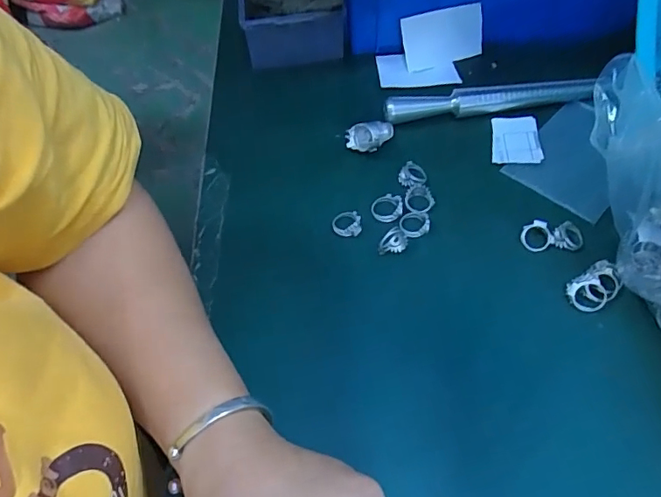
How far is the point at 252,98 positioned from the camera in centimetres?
45.5

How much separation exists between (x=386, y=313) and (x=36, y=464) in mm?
221

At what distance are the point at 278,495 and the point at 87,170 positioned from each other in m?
0.160

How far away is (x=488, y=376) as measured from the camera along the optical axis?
0.307m

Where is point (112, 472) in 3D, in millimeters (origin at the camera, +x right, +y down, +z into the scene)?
(-84, 86, 189)

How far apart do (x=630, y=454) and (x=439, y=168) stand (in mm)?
234

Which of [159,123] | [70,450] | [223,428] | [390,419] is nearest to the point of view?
[70,450]

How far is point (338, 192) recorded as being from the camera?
39.0 cm

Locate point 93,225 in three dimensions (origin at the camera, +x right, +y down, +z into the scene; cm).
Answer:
(-11.9, -1.2, 24.5)

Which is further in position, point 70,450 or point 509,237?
point 509,237

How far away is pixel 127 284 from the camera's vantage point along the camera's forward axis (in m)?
0.258

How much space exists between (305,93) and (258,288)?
0.205 meters

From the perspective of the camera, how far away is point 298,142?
1.396 ft

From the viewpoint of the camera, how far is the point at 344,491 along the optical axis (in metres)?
0.184

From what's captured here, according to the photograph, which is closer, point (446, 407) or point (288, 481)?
point (288, 481)

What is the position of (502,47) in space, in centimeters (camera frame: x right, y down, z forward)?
(16.6, -19.4, 47.5)

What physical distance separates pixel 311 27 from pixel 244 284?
0.796ft

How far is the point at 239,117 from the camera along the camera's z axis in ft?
1.459

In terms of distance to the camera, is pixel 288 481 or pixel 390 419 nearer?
pixel 288 481

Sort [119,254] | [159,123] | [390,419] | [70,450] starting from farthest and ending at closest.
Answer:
[159,123]
[390,419]
[119,254]
[70,450]

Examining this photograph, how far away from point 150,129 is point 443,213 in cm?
146.1

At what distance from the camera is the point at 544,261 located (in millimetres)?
345

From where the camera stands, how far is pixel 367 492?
0.185 m
